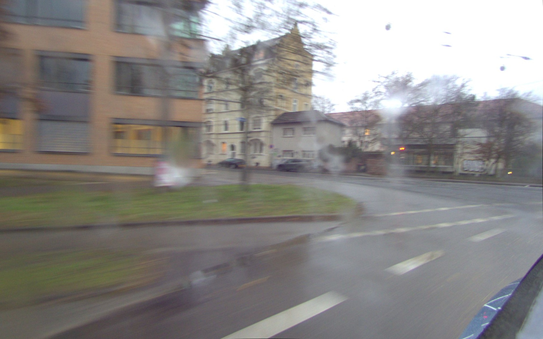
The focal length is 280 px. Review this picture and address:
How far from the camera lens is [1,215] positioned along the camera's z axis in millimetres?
5824

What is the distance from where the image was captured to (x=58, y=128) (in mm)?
16300

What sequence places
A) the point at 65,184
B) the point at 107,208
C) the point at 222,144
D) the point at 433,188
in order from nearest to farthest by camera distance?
the point at 107,208 < the point at 65,184 < the point at 433,188 < the point at 222,144

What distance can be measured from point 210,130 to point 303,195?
42.1 m

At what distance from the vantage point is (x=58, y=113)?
16.3 metres

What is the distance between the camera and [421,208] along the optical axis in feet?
30.4

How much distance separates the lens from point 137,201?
26.6ft

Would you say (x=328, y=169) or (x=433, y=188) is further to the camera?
(x=328, y=169)

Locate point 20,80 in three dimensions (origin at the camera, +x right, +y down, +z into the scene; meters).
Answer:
(-9.43, -3.14, 10.70)

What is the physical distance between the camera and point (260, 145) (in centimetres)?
4712

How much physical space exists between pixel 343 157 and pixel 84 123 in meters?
26.8

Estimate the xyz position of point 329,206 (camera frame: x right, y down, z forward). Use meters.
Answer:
(1.82, 1.15, 8.25)

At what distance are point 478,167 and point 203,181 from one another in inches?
1431

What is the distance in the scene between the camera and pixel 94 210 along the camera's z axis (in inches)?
265

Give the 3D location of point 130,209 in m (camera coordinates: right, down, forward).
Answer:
(-3.37, 1.01, 6.87)

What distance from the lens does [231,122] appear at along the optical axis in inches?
1842

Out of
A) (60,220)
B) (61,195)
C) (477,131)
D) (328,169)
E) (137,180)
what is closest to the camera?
(60,220)

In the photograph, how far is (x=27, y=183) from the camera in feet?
36.5

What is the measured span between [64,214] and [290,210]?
5296 mm

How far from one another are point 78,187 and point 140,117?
6.96 metres

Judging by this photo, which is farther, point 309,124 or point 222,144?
point 222,144

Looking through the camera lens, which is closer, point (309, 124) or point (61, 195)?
point (61, 195)

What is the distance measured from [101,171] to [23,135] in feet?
15.2
